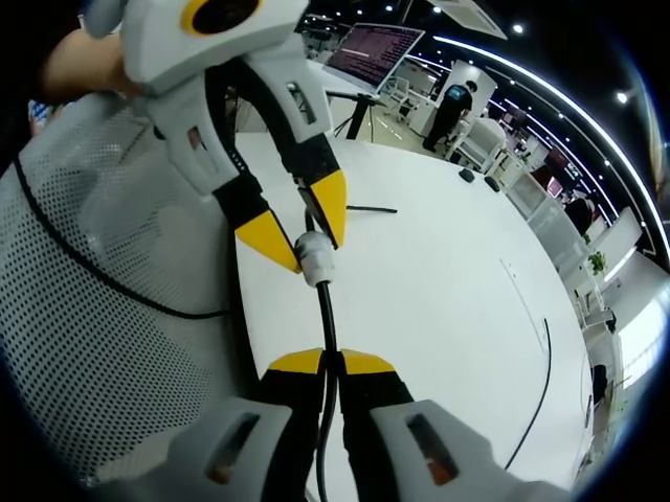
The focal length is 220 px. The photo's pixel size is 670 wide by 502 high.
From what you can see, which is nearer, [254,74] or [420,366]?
[254,74]

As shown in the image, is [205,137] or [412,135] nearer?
[205,137]

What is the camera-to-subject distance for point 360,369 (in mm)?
88

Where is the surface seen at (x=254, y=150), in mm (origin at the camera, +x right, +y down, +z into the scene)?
(-169, -219, 411)

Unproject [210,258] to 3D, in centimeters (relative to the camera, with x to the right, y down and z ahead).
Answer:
(-14.9, 0.6, 23.7)

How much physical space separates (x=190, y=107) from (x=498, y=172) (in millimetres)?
5303

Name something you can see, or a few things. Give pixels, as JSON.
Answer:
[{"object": "black cable", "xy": [327, 315]}]

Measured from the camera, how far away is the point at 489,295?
1.175ft

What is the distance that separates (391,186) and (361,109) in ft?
1.201

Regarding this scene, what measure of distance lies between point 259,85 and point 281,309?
0.214m

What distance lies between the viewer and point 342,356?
104mm

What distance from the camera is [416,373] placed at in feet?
0.757

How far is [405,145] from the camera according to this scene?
2.979 m

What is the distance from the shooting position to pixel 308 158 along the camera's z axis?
105 mm

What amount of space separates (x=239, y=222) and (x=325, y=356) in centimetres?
8.2

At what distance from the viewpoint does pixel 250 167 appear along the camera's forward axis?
369mm

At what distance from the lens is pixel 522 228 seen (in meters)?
0.692

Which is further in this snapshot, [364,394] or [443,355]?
[443,355]
